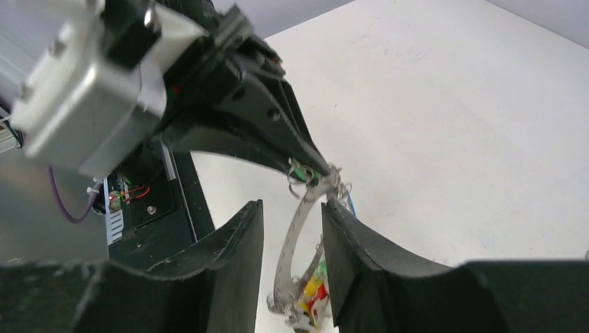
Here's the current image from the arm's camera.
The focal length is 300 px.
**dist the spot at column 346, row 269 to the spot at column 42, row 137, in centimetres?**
9.4 cm.

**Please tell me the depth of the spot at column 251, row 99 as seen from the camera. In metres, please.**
0.150 m.

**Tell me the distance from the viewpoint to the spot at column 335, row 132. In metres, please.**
0.507 m.

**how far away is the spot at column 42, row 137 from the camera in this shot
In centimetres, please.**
8.5 cm.

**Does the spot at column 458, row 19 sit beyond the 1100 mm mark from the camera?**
No.

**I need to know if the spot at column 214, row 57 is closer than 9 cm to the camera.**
No.

